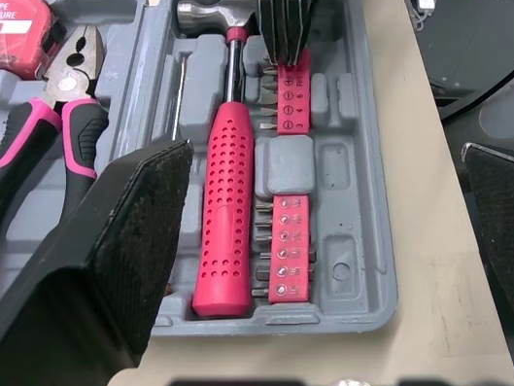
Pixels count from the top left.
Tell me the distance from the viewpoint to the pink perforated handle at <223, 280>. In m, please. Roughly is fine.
0.16
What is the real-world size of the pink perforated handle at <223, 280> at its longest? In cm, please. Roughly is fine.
10
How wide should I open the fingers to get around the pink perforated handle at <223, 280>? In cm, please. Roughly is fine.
2
